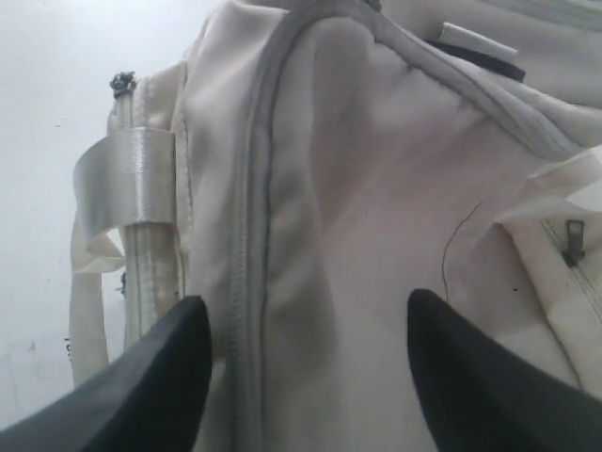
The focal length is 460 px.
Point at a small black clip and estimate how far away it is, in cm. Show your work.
Pixel: (574, 253)
Edge pixels: (573, 219), (573, 266)
Span in the image = 266 − 219 = 47 px
True span ≈ 3.4 cm
Depth = focal length × true span ÷ span in the image = 460 × 3.4 ÷ 47 = 33.3 cm
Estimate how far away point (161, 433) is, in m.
0.085
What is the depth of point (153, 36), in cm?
40.0
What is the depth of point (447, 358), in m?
0.092
